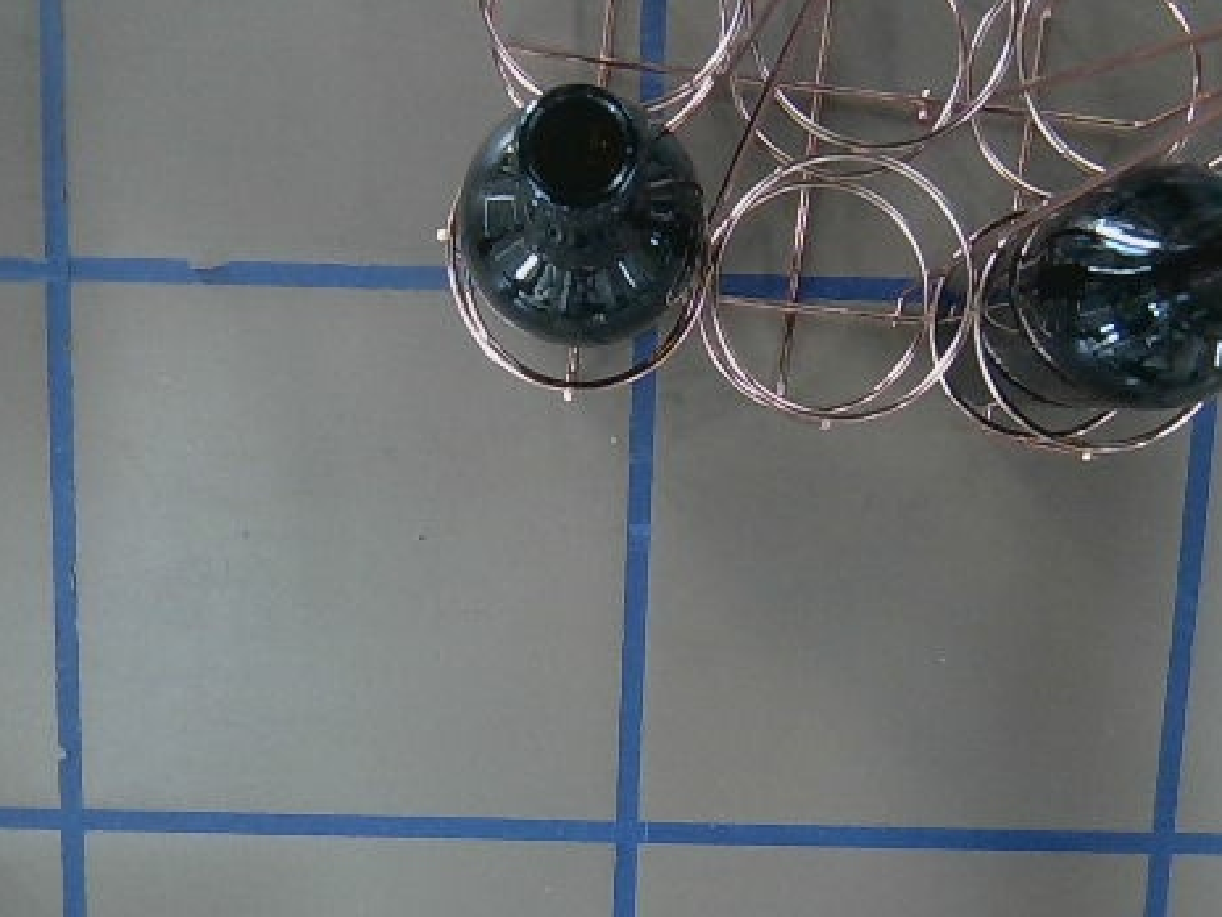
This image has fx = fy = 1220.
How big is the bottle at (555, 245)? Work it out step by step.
Real size ≈ 7.1 cm
Edge pixels: (494, 307), (669, 132)
Size in pixels = √((669 − 494)² + (307 − 132)²) = 247 px
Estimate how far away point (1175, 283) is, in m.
0.320
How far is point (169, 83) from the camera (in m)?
0.492
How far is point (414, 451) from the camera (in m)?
0.514
